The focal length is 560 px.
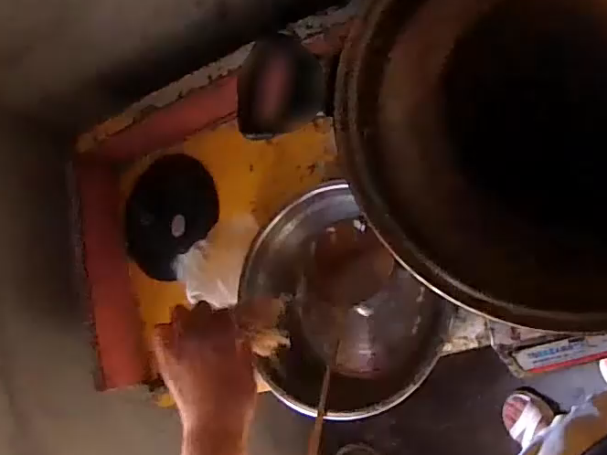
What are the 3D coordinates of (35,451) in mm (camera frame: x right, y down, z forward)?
(-448, 346, 777)

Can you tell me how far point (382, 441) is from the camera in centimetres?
142.5

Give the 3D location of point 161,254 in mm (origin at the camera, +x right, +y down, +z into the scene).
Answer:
(-210, 39, 808)

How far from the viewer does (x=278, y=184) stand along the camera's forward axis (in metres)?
0.74

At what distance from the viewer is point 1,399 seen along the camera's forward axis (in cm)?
74.3

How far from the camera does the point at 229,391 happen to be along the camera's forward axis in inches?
18.25

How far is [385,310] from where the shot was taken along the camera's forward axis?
69.0 centimetres

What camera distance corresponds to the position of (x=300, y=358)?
676 mm

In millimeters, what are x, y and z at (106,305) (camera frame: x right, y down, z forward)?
(-286, 108, 767)

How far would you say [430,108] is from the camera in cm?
45.1

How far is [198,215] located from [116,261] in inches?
5.86

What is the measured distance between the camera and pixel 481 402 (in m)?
1.34

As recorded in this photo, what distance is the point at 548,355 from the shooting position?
0.49 meters
